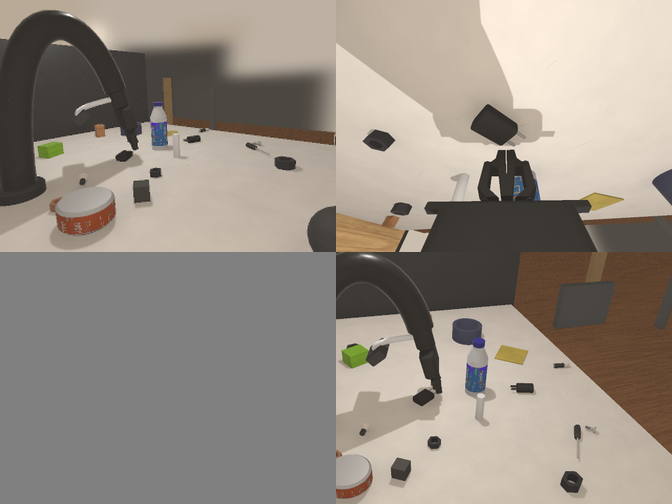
Find the distance between the nut located at (380, 138) and the camera.
a: 159 mm b: 310 mm
a: 159 mm

How far off is the plug located at (495, 126) from whoever took this picture?
a: 131 mm b: 72 mm
a: 131 mm

So which is further, the tile located at (601, 200) or the block located at (390, 221)?
a: the tile b: the block
b: the block

What's the camera-distance offset of the spot at (620, 162) beyond the spot at (412, 139)?
a: 27 mm b: 104 mm c: 53 mm
a: 27 mm

What's the depth to the cylinder located at (460, 188)?
a: 462 mm b: 214 mm c: 314 mm d: 679 mm
b: 214 mm

is the spot at (372, 221) closer than 400 mm to the camera
a: No b: Yes
a: No

Tell me: the spot at (599, 129) or the spot at (480, 151), which is nearer the camera?
a: the spot at (480, 151) b: the spot at (599, 129)
b: the spot at (599, 129)

The spot at (447, 139) — depth?
a: 108 mm b: 174 mm
b: 174 mm

